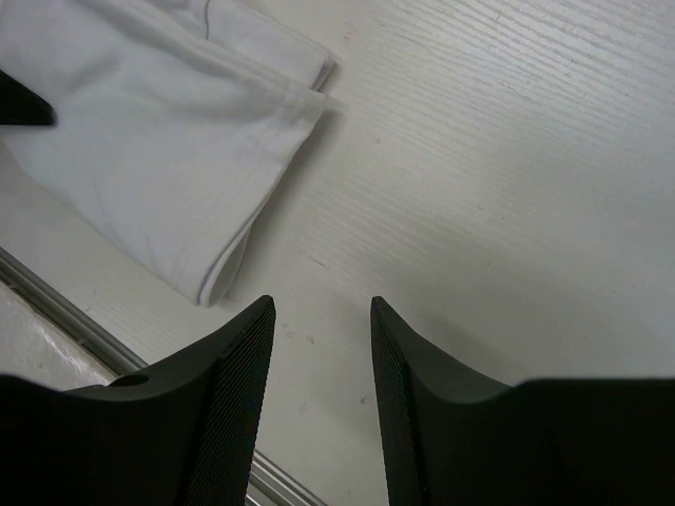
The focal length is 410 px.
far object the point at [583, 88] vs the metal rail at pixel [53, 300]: The metal rail at pixel [53, 300].
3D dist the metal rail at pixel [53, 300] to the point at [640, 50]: 0.45 m.
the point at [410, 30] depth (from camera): 0.21 m.
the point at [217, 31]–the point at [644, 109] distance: 0.22 m.
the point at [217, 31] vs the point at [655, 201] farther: The point at [217, 31].
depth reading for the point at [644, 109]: 0.18 m.
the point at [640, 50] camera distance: 0.18 m.
